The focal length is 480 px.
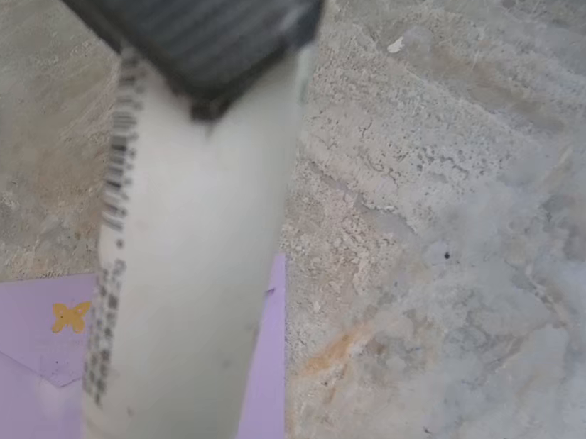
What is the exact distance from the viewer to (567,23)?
22.9 cm

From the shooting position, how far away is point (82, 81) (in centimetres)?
29.5

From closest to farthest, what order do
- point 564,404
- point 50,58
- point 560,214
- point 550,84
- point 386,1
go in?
point 564,404 < point 560,214 < point 550,84 < point 386,1 < point 50,58

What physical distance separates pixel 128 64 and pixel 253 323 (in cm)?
3.4

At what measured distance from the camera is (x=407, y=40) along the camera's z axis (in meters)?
0.24

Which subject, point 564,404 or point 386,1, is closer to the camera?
point 564,404

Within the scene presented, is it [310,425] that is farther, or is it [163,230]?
[310,425]

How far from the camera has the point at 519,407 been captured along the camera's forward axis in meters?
0.18

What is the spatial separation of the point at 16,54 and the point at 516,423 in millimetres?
358

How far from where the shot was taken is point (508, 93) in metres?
0.22

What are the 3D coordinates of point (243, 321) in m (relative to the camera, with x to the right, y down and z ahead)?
(-0.006, 0.012, 0.061)

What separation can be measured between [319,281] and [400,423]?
0.06 meters

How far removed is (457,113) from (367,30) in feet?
0.19

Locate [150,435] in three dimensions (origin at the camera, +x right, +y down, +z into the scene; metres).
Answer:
(-0.018, 0.026, 0.058)

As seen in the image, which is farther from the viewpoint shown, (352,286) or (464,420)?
(352,286)

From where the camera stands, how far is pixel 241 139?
0.06 metres

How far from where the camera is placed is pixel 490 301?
19.3 centimetres

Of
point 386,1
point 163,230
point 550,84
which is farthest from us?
point 386,1

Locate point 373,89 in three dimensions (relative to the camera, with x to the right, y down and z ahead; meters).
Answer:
(0.029, -0.051, 0.238)

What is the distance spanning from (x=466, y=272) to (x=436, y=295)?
1.2 cm

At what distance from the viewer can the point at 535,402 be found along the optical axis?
0.582ft

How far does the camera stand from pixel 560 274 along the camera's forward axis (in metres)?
0.19

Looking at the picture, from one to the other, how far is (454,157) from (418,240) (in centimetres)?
3.4
